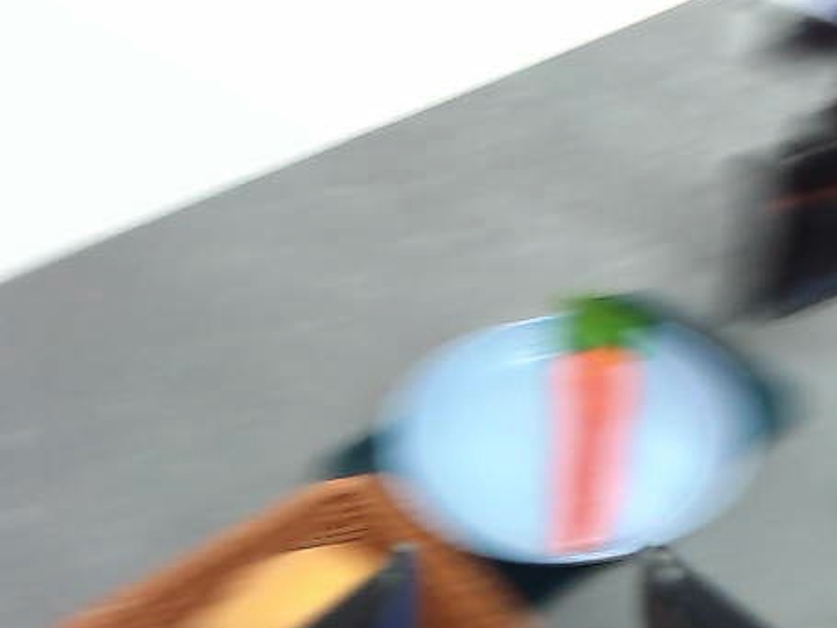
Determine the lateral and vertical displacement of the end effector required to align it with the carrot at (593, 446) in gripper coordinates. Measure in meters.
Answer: The gripper should go 0.039 m right and 0.129 m down.
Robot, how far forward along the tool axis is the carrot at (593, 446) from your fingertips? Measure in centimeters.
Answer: 35.2 cm from the fingertips.
